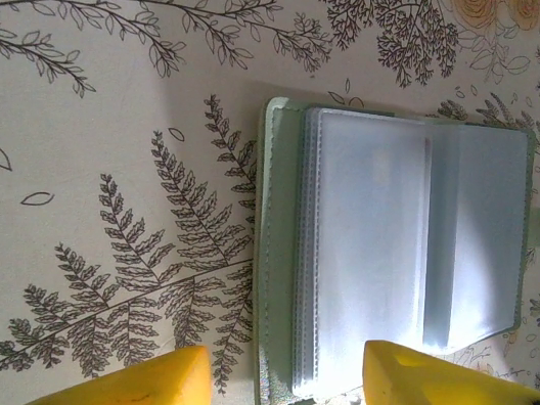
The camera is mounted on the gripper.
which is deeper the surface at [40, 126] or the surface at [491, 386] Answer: The surface at [40, 126]
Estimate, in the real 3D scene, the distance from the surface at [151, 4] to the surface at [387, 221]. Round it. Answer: 10 centimetres
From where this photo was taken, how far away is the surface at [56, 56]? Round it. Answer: 10 centimetres
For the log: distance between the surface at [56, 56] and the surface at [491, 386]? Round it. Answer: 12 centimetres
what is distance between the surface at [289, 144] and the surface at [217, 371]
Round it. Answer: 8 centimetres
